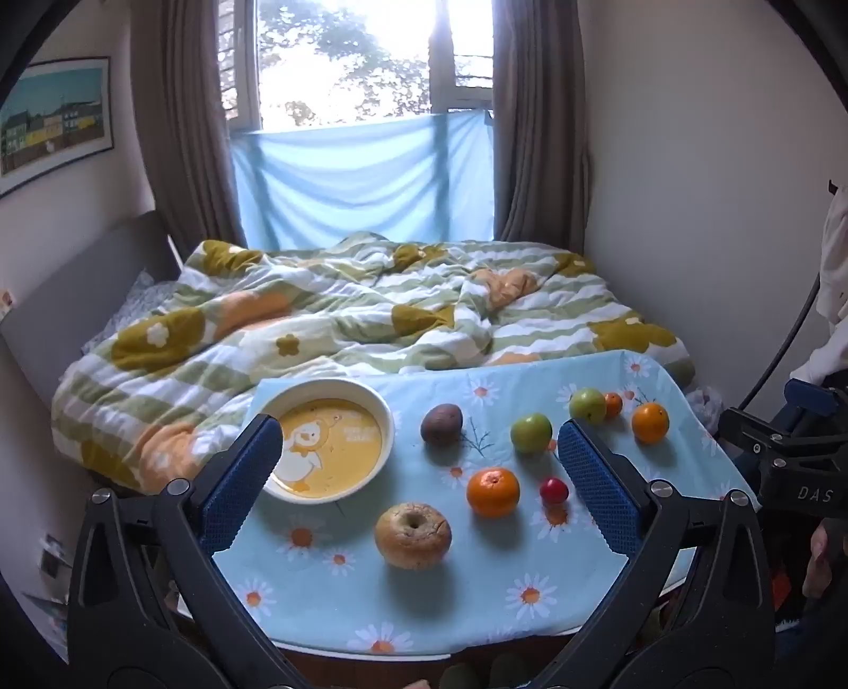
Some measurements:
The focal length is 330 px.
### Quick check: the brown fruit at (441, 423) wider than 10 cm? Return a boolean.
False

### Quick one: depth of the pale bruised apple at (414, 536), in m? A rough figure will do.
About 0.24 m

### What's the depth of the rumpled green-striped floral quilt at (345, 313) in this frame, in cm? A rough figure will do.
About 92 cm

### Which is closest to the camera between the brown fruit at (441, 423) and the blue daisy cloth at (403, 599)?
The blue daisy cloth

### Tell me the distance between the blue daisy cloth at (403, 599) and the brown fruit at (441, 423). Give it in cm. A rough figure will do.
About 21 cm

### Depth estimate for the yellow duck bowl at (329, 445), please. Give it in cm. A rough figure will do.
About 39 cm

